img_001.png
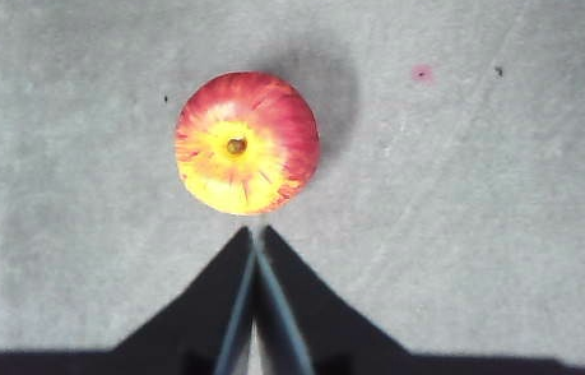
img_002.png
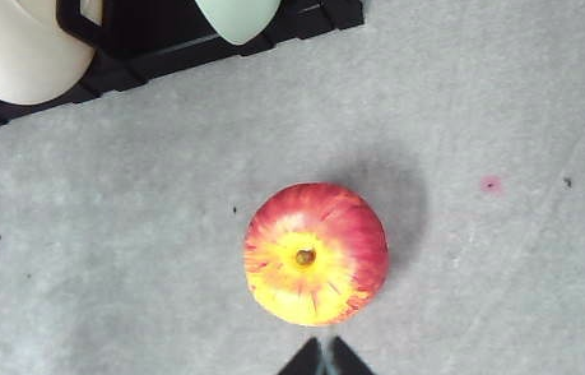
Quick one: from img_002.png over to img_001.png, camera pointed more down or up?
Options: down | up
down
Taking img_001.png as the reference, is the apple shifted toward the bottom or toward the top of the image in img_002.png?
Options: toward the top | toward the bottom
toward the bottom
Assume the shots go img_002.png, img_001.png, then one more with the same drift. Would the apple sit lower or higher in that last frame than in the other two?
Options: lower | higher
higher
